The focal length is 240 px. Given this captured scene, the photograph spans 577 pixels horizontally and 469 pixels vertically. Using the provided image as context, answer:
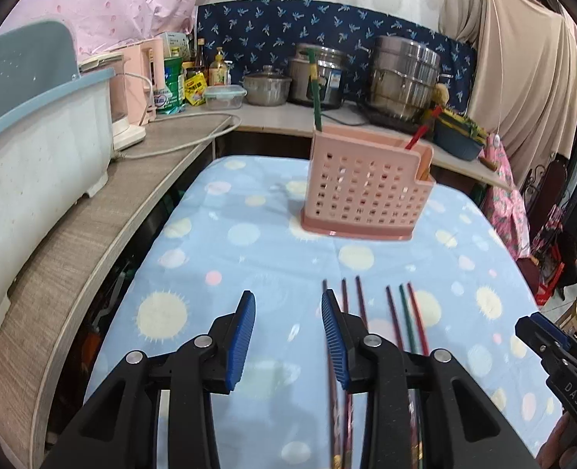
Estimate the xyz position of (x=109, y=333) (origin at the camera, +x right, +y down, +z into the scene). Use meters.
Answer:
(-0.201, 0.111, 0.193)

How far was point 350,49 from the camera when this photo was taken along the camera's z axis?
0.84 metres

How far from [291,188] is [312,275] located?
0.20 meters

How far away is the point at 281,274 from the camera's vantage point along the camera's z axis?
0.28 metres

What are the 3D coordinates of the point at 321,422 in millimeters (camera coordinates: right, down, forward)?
(30, 167, 160)

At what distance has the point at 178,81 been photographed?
1.956 feet

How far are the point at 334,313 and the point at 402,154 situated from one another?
0.783 feet

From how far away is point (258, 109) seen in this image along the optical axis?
0.74 metres

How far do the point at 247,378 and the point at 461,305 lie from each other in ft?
0.96

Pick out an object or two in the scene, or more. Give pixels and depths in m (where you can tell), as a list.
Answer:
- green stick [316, 95]
- wooden counter [106, 223]: 0.227 m
- pink perforated utensil holder [368, 188]: 0.291 m
- white-and-blue dish bin [36, 145]

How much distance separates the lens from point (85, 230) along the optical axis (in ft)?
0.70

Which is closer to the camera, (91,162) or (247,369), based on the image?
(247,369)

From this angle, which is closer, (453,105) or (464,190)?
(464,190)

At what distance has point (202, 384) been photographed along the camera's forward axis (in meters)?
0.06

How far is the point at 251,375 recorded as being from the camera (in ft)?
0.63

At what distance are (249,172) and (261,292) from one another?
0.28m

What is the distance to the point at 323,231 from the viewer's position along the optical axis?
0.34 meters

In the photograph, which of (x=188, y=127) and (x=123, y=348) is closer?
(x=123, y=348)
